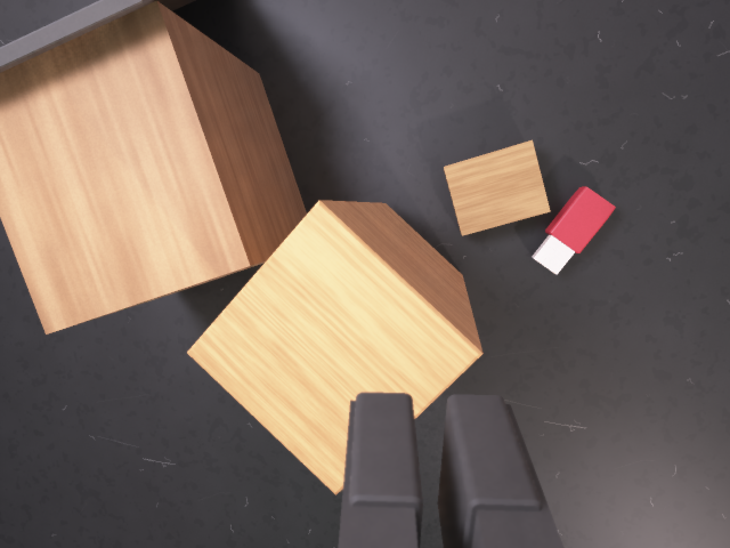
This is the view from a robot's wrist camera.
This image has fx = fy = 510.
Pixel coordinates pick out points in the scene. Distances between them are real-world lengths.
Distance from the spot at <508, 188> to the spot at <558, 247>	38 millimeters
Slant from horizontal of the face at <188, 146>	0 degrees
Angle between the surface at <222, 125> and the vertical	0 degrees
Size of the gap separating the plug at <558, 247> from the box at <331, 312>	35 millimeters
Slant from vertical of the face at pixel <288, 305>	90 degrees
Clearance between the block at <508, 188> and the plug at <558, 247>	6 millimeters
